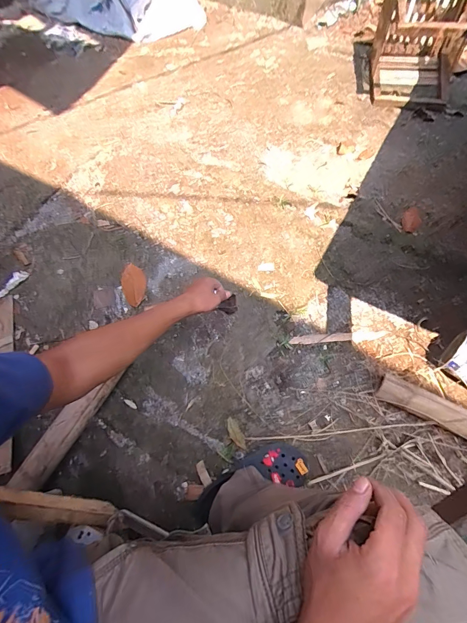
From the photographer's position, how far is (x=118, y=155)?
3.977 feet

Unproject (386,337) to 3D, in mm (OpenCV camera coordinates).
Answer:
(406, 68, 885)

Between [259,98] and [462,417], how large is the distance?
4.233 feet

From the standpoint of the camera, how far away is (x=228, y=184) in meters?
1.117

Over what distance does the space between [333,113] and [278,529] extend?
1393 mm

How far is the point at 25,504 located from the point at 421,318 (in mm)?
946

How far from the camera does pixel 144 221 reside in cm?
108.0

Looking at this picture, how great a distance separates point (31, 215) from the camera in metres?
1.110

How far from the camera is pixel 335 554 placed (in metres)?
0.271

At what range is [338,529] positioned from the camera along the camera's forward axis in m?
0.283

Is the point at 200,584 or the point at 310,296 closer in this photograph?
the point at 200,584

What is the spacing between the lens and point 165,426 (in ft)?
2.601

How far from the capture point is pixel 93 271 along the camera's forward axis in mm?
1000

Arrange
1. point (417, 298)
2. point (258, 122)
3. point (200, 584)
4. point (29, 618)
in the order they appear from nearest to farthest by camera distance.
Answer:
point (29, 618), point (200, 584), point (417, 298), point (258, 122)

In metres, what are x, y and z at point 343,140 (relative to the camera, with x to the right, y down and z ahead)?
(0.396, -0.619, 1.204)

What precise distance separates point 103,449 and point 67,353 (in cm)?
43.6

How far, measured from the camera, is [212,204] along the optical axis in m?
1.085

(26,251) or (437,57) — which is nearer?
(26,251)

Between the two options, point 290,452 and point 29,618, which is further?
point 290,452

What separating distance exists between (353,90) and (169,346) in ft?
4.115

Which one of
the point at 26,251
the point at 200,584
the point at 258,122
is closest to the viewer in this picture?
the point at 200,584

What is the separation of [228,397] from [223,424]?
0.067m

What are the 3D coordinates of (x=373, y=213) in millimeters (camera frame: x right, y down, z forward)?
(439, -306, 1043)
